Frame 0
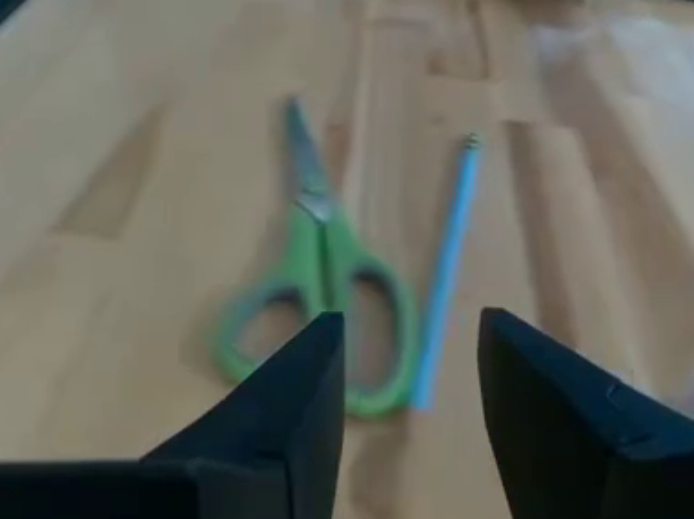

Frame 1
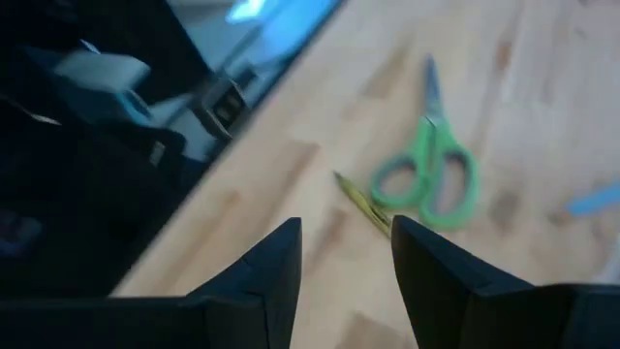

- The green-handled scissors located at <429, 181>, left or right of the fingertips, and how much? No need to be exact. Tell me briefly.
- 0.07 m to the right to line up with the green-handled scissors located at <429, 181>.
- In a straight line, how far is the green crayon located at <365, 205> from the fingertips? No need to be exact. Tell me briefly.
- Looks like 0.13 m.
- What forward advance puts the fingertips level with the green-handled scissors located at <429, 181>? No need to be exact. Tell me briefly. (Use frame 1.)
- Looks like 0.12 m.
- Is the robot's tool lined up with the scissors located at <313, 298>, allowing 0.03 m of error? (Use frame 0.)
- No
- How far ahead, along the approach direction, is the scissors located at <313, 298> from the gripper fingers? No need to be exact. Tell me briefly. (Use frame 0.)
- It's 0.12 m.
